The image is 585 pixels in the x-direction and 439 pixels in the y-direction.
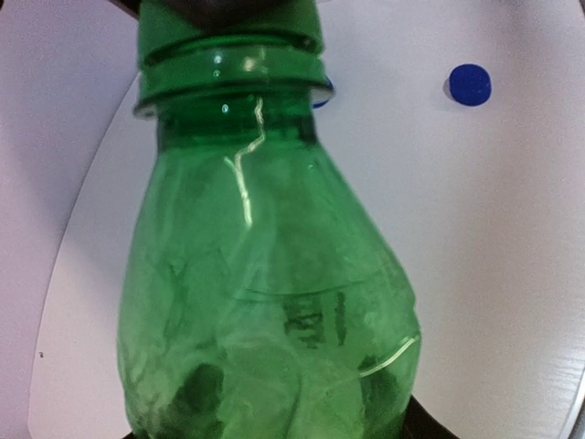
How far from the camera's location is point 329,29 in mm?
276

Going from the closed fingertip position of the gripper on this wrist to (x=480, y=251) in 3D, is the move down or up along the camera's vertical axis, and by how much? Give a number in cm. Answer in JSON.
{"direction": "up", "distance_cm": 3.2}

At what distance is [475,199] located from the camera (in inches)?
6.31

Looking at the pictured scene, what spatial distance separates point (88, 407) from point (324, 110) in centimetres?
44.4

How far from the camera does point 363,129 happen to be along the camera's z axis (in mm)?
217

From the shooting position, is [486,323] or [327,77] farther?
[327,77]

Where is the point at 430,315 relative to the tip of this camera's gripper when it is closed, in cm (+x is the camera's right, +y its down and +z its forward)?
(7.7, 0.3, 6.2)

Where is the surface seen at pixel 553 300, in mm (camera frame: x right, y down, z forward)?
(139, 45, 120)

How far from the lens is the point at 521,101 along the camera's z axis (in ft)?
0.521

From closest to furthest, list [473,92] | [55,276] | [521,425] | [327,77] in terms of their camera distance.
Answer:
[521,425] → [473,92] → [327,77] → [55,276]

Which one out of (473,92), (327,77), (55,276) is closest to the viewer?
(473,92)

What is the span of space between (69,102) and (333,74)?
49.4 cm

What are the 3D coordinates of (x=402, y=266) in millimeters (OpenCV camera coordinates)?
(65, 30, 172)

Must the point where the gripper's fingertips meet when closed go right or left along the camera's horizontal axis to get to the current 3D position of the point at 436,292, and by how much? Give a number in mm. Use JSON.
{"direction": "right", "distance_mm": 81}

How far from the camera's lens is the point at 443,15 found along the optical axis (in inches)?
8.31

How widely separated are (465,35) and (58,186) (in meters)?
0.639

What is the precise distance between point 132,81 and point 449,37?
0.577m

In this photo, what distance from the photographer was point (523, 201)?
0.144 meters

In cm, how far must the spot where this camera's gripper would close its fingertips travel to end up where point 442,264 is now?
11.2

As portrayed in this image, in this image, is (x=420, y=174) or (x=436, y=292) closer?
(x=436, y=292)

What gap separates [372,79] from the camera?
22.8 centimetres

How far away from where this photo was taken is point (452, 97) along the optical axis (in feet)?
0.615

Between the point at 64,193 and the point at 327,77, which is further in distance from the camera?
the point at 64,193

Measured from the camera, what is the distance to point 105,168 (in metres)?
0.449

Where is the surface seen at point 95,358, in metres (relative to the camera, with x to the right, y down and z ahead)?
(-0.243, 0.178, 0.307)

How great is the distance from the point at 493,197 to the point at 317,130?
13.9 cm

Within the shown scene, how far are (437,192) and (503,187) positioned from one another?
0.042 m
